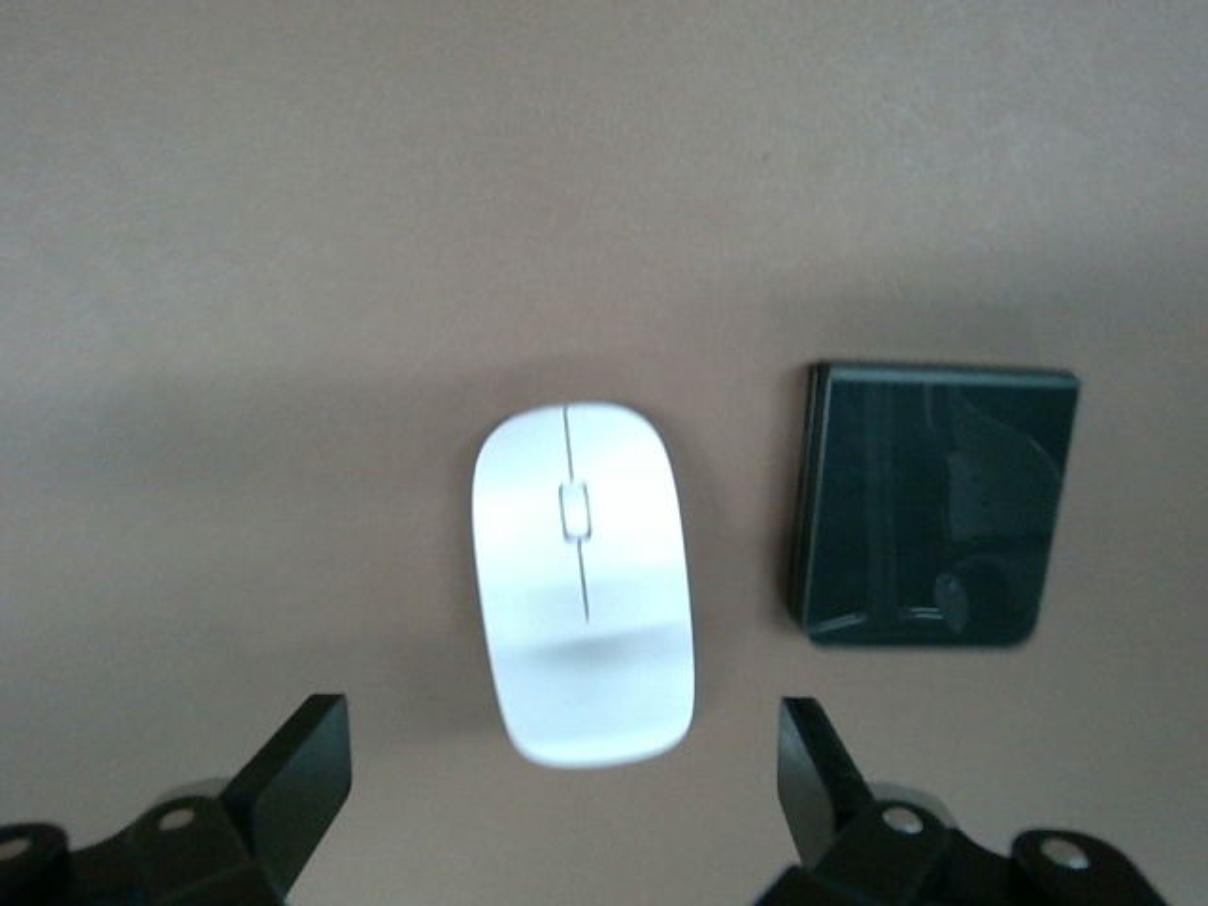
Q1. Not the length, the width: how wide is the mouse, in cm? Reply in plain English.
A1. The mouse: about 5.7 centimeters.

Q2. Before I go further, how long is the mouse, in cm? Reply in plain English.
A2. Approximately 11.0 centimeters.

